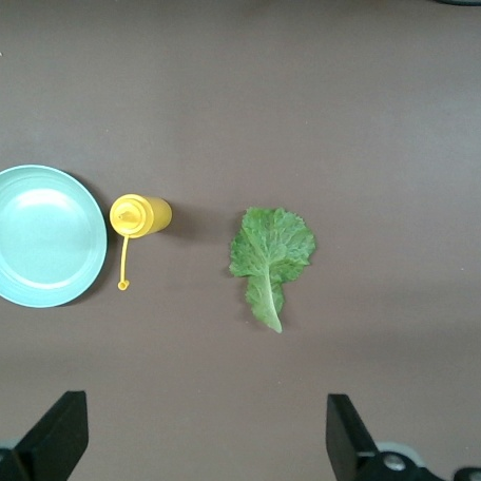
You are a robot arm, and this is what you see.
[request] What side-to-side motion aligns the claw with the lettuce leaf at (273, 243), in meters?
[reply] 0.064 m right
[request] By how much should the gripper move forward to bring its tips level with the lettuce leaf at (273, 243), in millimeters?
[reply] 408 mm
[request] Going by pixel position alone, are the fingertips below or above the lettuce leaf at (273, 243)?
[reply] below
